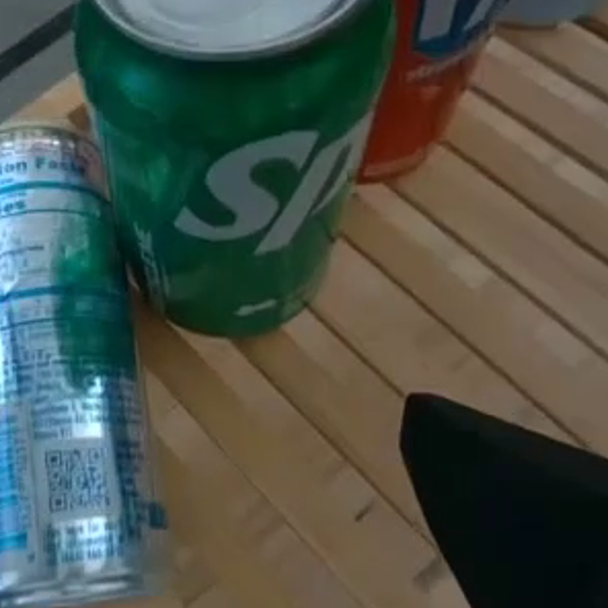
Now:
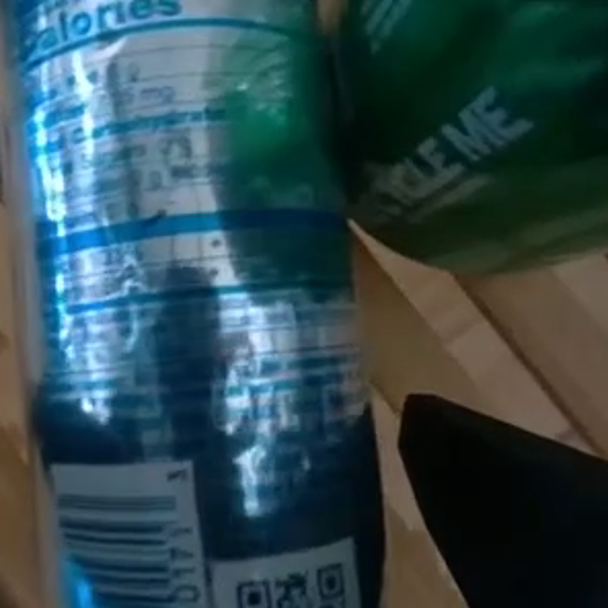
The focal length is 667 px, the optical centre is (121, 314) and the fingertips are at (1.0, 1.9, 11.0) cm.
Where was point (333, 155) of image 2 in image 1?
[116, 274]
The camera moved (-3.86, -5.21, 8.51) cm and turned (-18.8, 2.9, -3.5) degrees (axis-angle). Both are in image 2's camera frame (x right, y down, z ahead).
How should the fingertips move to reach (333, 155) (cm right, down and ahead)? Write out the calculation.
In image 1: (116, 274)
Lens distortion: small
With the camera's turn undone = (116, 274) rotated by (18.8, -2.9, 3.5) degrees = (90, 40)
Shift in x = 90 - 333 = -243 px
Pixels from centre = 90 - 121 = -31 px
Depth = (focal length * move right - pixels from centre * move ahead) / shift = (667 * (-3.86) - (-31) * 8.51) / (-243) = (-2574.62 - (-263.81)) / (-243) = -2310.81 / (-243) = 9.5 cm
Right of the camera = (x - centre x) * depth / focal length = (333 - 121) * 9.5 / 667 = 3.0 cm
Down from the camera = (y - centre y) * depth / focal length = (155 - 314) * 9.5 / 667 = -2.3 cm
From the fingertips = (right, down, depth) - fingertips = (3.0, -2.3, 9.5) - (1.0, 1.9, 11.0) = (2.0, -4.2, -1.5) cm
Between the fingers? no
